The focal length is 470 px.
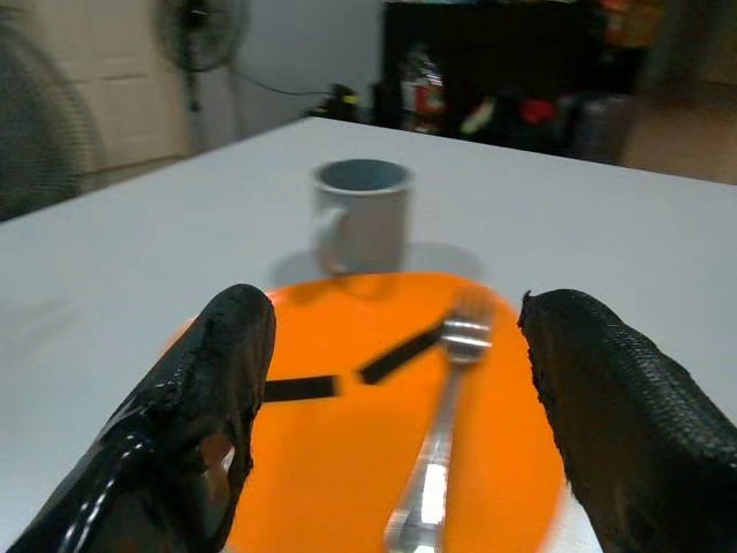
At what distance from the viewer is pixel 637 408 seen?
0.202 feet

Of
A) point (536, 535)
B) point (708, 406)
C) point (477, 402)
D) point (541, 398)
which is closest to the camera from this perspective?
point (708, 406)

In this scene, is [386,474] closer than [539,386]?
No

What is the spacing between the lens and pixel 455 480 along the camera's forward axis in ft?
0.687

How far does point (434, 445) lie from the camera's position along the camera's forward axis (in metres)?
0.228

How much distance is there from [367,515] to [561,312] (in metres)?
0.152

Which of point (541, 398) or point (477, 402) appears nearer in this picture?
point (541, 398)

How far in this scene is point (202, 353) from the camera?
0.069 meters

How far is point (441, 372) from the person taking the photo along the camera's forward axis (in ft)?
0.890

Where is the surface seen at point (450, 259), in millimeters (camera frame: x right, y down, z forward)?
(68, -10, 394)

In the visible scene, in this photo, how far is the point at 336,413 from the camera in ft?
0.817

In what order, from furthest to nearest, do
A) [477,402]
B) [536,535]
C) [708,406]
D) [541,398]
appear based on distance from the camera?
1. [477,402]
2. [536,535]
3. [541,398]
4. [708,406]

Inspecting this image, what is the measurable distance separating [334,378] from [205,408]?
8.36 inches

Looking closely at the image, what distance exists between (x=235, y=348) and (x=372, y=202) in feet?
0.851

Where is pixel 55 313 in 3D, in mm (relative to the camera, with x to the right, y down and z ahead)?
(-229, 31, 338)

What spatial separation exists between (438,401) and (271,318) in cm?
17.5

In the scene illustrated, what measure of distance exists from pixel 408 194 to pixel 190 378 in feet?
0.961

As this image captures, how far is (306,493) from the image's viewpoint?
0.208m

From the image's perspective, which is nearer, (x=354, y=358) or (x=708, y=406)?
(x=708, y=406)

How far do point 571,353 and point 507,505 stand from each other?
0.477 feet

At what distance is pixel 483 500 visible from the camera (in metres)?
0.199

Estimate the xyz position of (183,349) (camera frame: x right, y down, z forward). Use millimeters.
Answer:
(-28, 12, 70)

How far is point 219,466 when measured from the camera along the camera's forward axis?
67 mm
